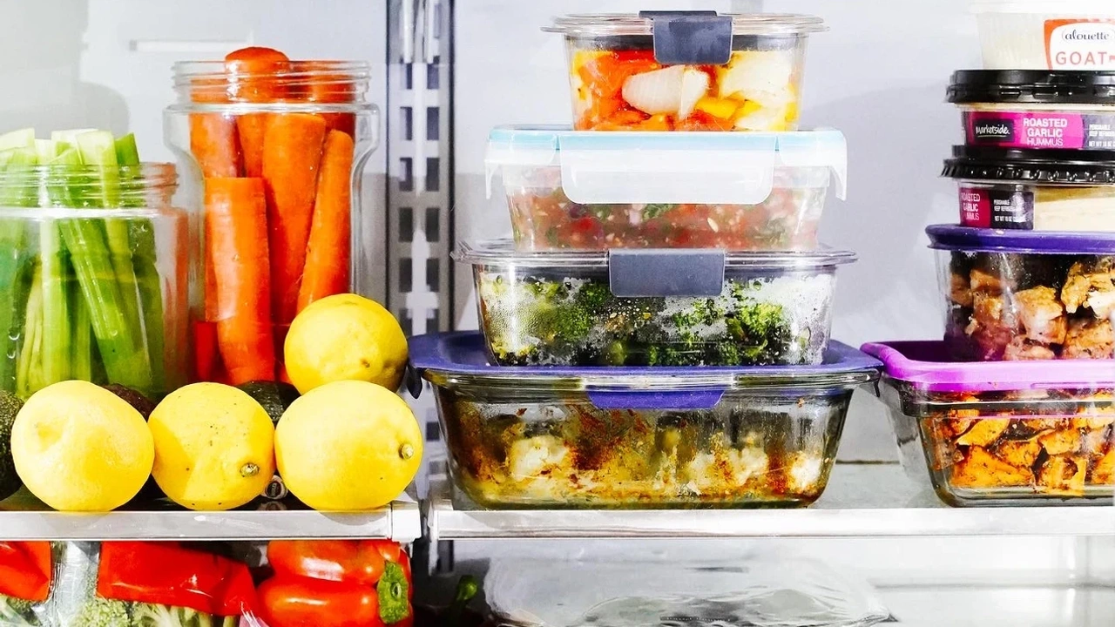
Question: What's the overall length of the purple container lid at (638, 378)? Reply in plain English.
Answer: It measures roughly 22.3 centimeters.

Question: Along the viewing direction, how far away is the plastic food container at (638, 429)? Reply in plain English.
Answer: Estimated at 88.2 centimeters.

